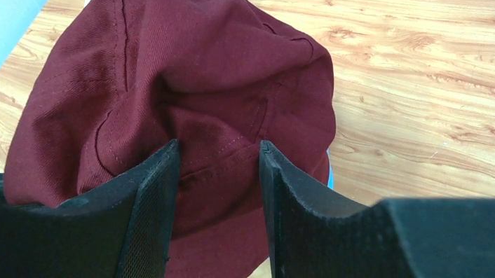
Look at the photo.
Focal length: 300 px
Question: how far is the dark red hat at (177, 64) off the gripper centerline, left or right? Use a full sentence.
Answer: The lateral shift required before the jaws line up with the dark red hat at (177, 64) is 1.8 cm to the left.

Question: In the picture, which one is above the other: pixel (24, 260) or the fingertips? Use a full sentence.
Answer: In the picture, the fingertips are above pixel (24, 260).

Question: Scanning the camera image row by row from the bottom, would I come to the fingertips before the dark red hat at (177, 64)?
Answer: Yep.

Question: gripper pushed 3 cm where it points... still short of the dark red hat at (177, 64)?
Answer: Nope

